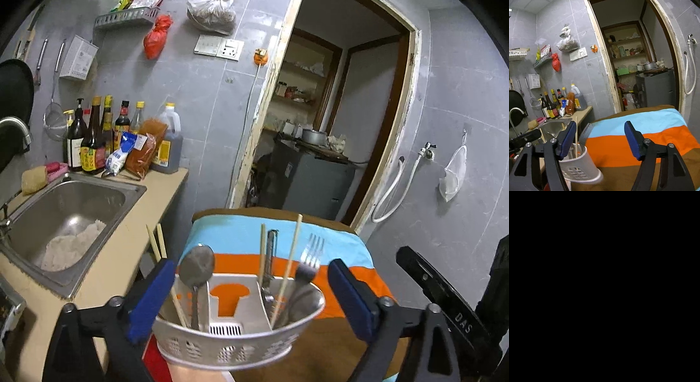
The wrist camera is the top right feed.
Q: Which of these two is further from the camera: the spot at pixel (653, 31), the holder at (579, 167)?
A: the spot at pixel (653, 31)
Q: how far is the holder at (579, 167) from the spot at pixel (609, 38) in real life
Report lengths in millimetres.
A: 2184 millimetres
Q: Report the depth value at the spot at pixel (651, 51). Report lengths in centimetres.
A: 156.2 centimetres
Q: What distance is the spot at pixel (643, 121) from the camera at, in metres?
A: 0.398 metres
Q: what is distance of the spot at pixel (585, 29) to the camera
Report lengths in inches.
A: 26.1 inches
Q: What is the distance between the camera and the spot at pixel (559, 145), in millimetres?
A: 64 millimetres
